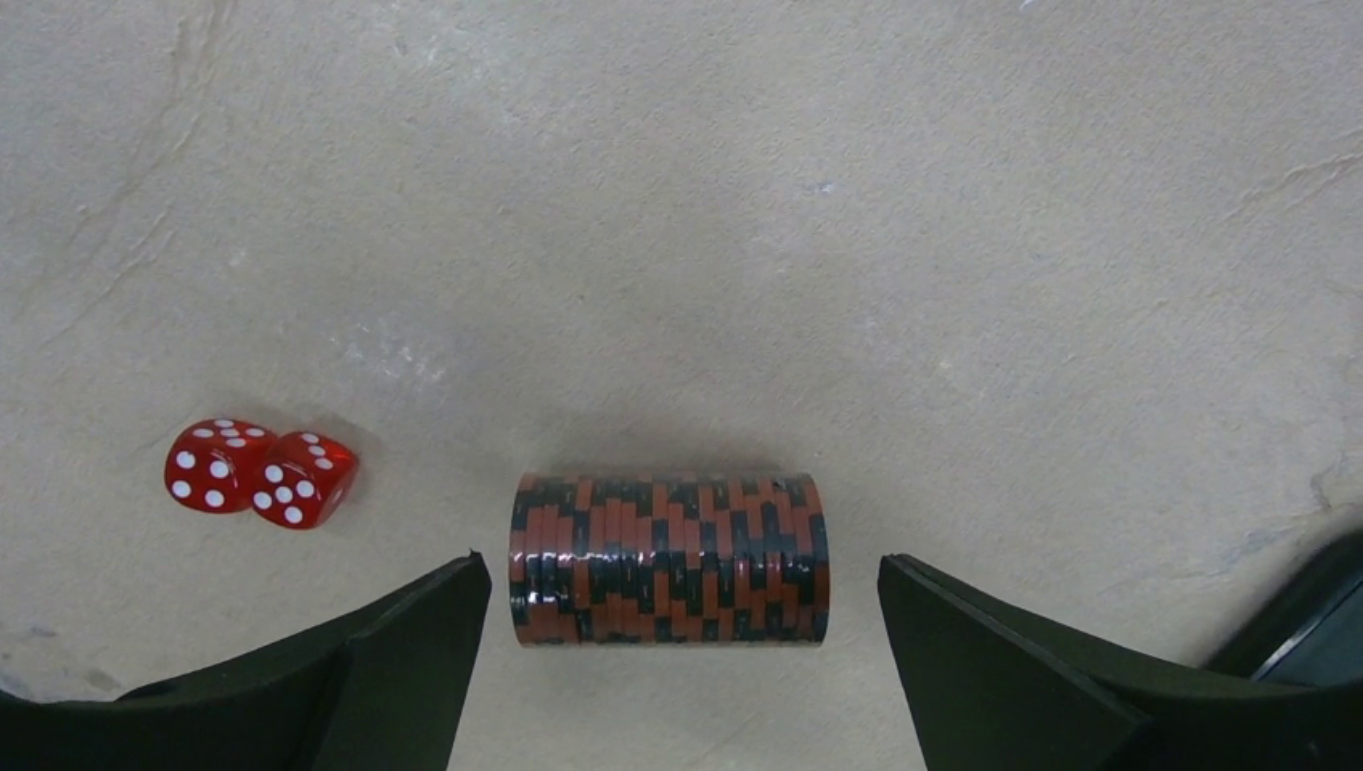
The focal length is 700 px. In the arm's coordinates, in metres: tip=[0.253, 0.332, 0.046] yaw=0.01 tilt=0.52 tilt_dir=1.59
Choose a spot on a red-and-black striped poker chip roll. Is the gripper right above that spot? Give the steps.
Red-and-black striped poker chip roll: at (667, 559)
Going straight down, the gripper lands at: (682, 566)
Offset right in the picture: about -0.003 m
Offset up in the picture: about 0.002 m
Picture right, in the arm's axes = (cos(yaw), sin(yaw)) = (cos(0.01), sin(0.01)) = (1.000, 0.010)
Picture up, in the arm's axes = (-sin(yaw), cos(yaw)) = (-0.010, 1.000)
Move = offset right * picture right + offset up * picture up = -0.003 * (1.000, 0.010) + 0.002 * (-0.010, 1.000) = (-0.003, 0.002) m
New position = tip + move = (0.253, 0.332) + (-0.003, 0.002) = (0.250, 0.334) m
Distance to move = sqrt((-0.003)^2 + 0.002^2) = 0.004 m
Lined up (within 0.02 m)? 0.004 < 0.02, so yes
